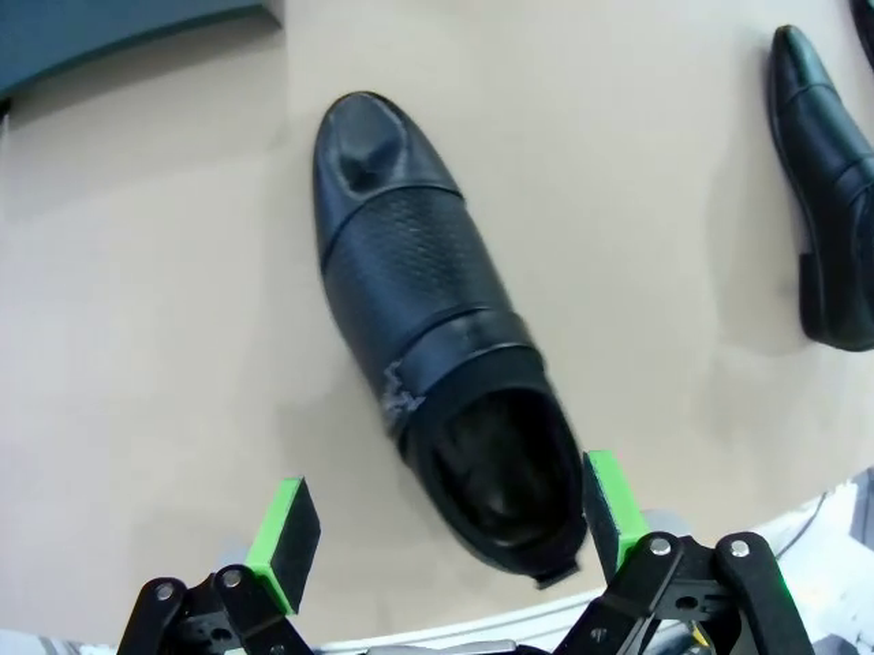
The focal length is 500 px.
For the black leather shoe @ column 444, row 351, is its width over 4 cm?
yes
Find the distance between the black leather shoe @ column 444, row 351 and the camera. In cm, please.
21.4
